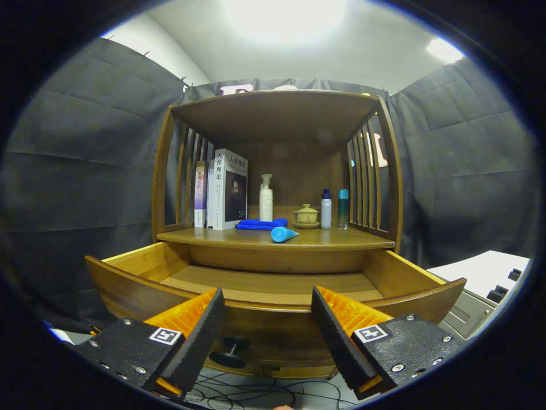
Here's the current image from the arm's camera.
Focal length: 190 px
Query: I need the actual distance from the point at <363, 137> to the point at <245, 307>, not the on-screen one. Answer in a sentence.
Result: A straight line from the point at <363, 137> to the point at <245, 307> would be 0.562 m long.
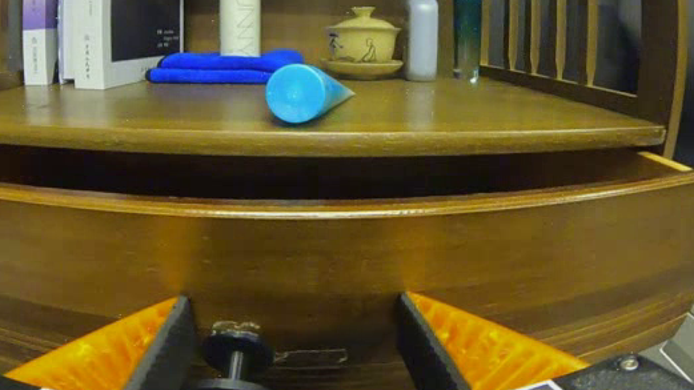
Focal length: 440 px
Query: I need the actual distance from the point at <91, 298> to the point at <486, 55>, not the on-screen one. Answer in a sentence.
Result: A straight line from the point at <91, 298> to the point at <486, 55> would be 0.519 m long.
